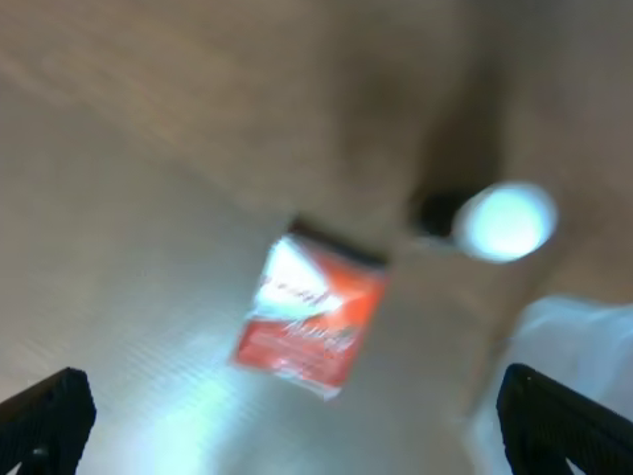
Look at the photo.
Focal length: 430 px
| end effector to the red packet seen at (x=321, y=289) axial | 0.15 meters. |
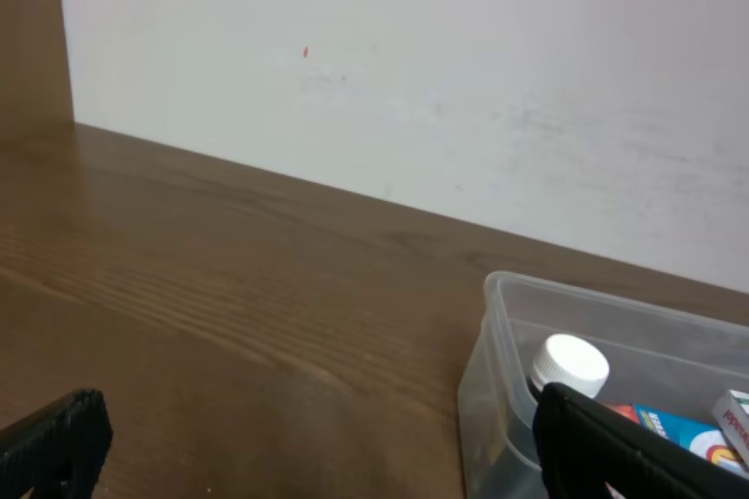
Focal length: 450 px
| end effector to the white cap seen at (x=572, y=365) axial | 0.09 meters. |
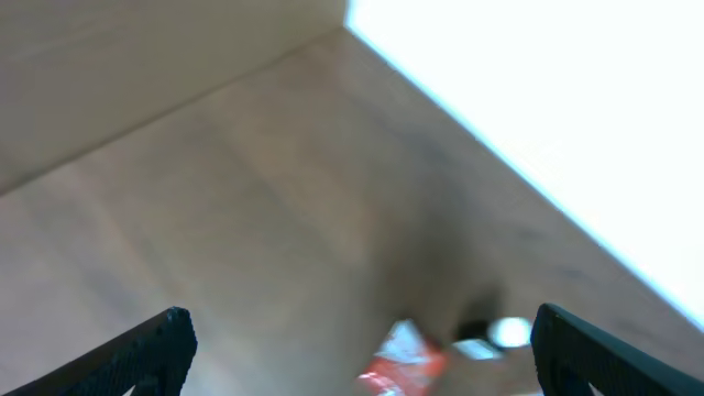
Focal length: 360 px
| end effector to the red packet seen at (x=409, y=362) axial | 0.22 meters. |
